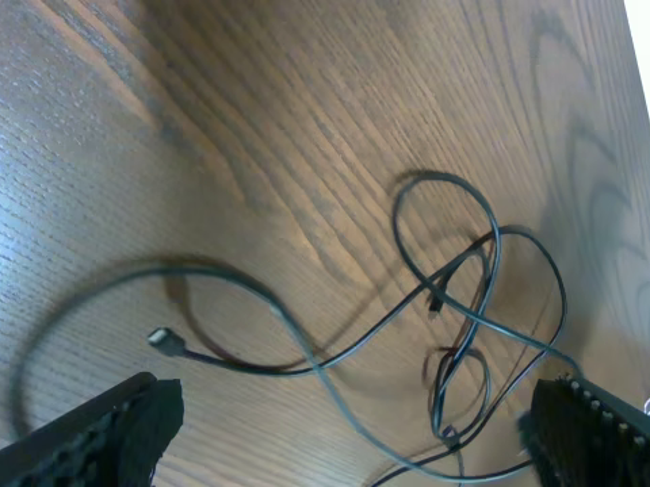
- the spot at pixel 61,232 distance from lens: 22 cm.
- the spot at pixel 580,92 z distance from camera: 38 cm.
- the spot at pixel 54,92 observed depth: 20 cm.
- the spot at pixel 633,319 farther than the spot at pixel 221,35 by: 38 cm.
- depth to the spot at pixel 215,256: 27 cm.
- the spot at pixel 321,440 camera depth: 36 cm.
